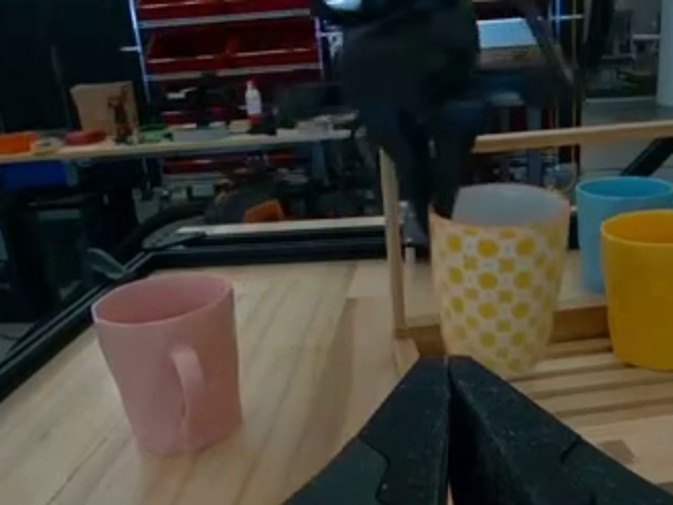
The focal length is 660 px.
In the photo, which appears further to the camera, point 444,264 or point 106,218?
point 106,218

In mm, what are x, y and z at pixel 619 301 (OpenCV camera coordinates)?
(206, 35, 461)

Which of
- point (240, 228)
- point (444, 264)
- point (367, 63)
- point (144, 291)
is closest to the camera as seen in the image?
point (367, 63)

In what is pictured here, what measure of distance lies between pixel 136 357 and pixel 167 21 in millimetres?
4847

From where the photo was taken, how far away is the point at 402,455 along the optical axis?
0.230ft

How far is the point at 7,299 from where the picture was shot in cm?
345.0

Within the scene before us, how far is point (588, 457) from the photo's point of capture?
0.067m

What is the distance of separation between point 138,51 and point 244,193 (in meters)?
2.432

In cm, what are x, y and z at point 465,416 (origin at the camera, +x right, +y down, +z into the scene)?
(1.7, 2.2, 8.5)

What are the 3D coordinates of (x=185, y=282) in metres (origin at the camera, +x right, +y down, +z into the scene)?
(-0.106, 0.022, 0.477)

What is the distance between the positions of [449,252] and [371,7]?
0.477ft

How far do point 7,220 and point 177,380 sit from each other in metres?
3.243

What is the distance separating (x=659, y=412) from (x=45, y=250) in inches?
132.07

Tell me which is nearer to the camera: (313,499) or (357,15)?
(313,499)

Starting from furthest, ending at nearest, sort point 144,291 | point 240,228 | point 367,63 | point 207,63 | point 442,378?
point 207,63
point 240,228
point 144,291
point 367,63
point 442,378

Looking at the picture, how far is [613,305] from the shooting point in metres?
0.469

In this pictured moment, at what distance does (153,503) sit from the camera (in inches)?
15.34

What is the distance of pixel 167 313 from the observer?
473mm

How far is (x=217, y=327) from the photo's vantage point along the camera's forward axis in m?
0.417

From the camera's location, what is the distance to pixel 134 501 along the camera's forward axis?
394 mm

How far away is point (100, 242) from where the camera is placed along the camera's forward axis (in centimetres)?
334.1

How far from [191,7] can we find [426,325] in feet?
15.670

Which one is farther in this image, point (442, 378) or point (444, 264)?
point (444, 264)
